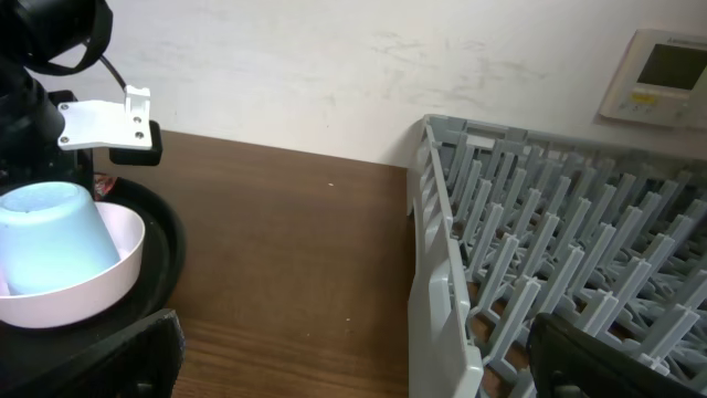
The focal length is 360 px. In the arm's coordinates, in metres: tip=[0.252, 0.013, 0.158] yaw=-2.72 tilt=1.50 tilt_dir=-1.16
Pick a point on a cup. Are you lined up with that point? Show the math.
Cup: at (57, 248)
Spot straight below the gripper: below the image
Gap right in the image ≈ -0.204 m
Gap up in the image ≈ 0.142 m
Image right, in the arm's axes = (cos(yaw), sin(yaw)) = (cos(-2.72), sin(-2.72)) = (-0.912, -0.409)
Image up, in the arm's axes = (-sin(yaw), cos(yaw)) = (0.409, -0.912)
Move = gap right * image right + gap up * image up = -0.204 * (-0.912, -0.409) + 0.142 * (0.409, -0.912) = (0.244, -0.046) m
New position = tip + move = (0.252, 0.013) + (0.244, -0.046) = (0.496, -0.033) m
Length of the move = sqrt(0.244^2 + (-0.046)^2) = 0.248 m
Lined up (within 0.02 m)? 0.248 >= 0.02, so no
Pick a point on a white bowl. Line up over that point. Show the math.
White bowl: at (55, 309)
Spot straight below the gripper: below the image
Gap right in the image ≈ -0.203 m
Gap up in the image ≈ 0.123 m
Image right, in the arm's axes = (cos(yaw), sin(yaw)) = (cos(-2.72), sin(-2.72)) = (-0.912, -0.409)
Image up, in the arm's axes = (-sin(yaw), cos(yaw)) = (0.409, -0.912)
Move = gap right * image right + gap up * image up = -0.203 * (-0.912, -0.409) + 0.123 * (0.409, -0.912) = (0.235, -0.029) m
New position = tip + move = (0.252, 0.013) + (0.235, -0.029) = (0.487, -0.016) m
Length of the move = sqrt(0.235^2 + (-0.029)^2) = 0.237 m
Already lined up (within 0.02 m)? 0.237 >= 0.02, so no
